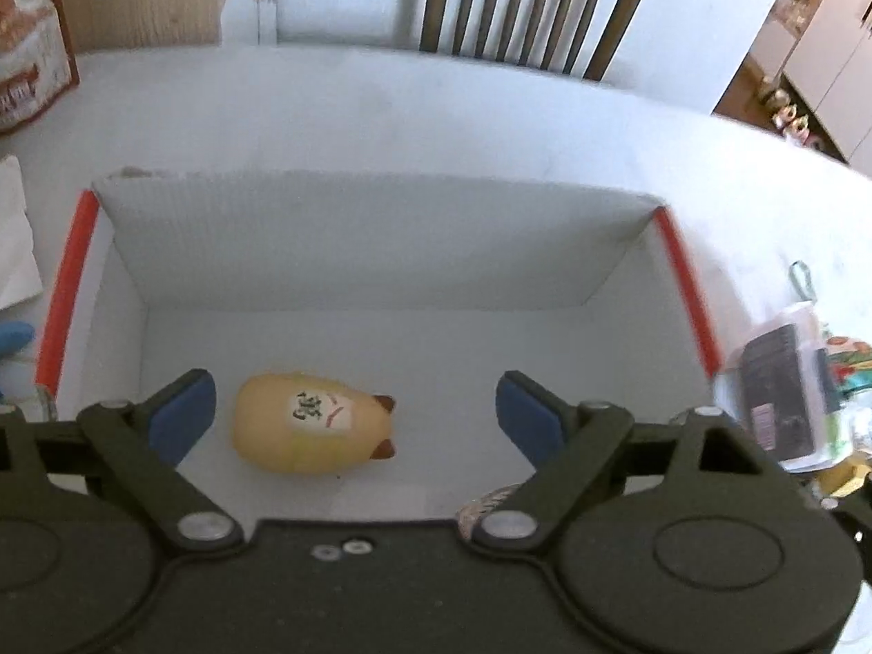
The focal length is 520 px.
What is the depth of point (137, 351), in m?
0.262
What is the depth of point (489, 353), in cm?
29.6
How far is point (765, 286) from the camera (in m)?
0.351
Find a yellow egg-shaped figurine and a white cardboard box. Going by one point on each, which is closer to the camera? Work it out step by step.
Yellow egg-shaped figurine: at (295, 420), depth ≈ 21.7 cm
White cardboard box: at (413, 289), depth ≈ 28.9 cm
Comparison: 21.7 < 28.9
Answer: yellow egg-shaped figurine
